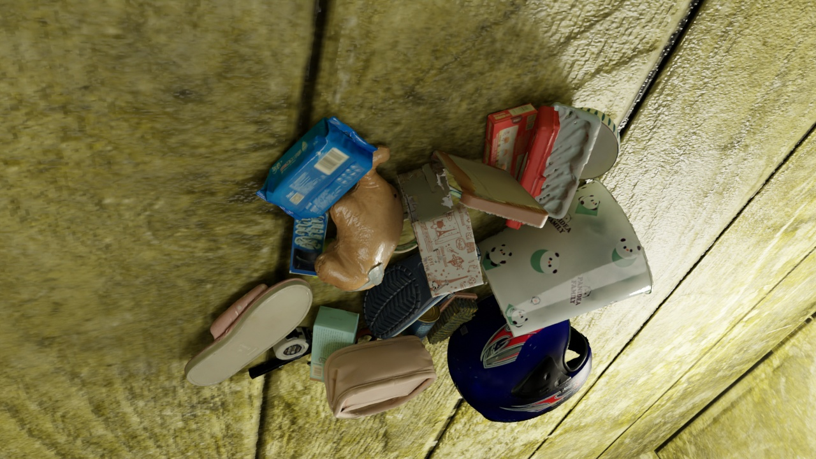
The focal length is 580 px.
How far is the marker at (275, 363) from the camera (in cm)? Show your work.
Opposite edges: (249, 374), (311, 347)
Physical size parallel to the image plane ≈ 13.1 cm
Size in pixels = √((311 - 249)² + (374 - 347)²) = 68 px
Depth = focal length · physical size / size in pixels = 580 · 13.1 / 68 = 111.7 cm
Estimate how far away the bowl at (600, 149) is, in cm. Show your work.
Opposite edges: (590, 107), (597, 177)
Physical size parallel to the image plane ≈ 11.1 cm
Size in pixels = √((597 - 590)² + (177 - 107)²) = 70 px
Depth = focal length · physical size / size in pixels = 580 · 11.1 / 70 = 92.0 cm
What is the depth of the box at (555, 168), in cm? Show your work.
Opposite edges: (579, 109), (548, 216)
Physical size parallel to the image plane ≈ 17.2 cm
Size in pixels = √((579 - 548)² + (216 - 109)²) = 111 px
Depth = focal length · physical size / size in pixels = 580 · 17.2 / 111 = 89.9 cm
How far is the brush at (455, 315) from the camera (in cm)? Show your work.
Opposite edges: (426, 336), (476, 294)
Physical size parallel to the image plane ≈ 13.3 cm
Size in pixels = √((476 - 426)² + (336 - 294)²) = 65 px
Depth = focal length · physical size / size in pixels = 580 · 13.3 / 65 = 118.7 cm
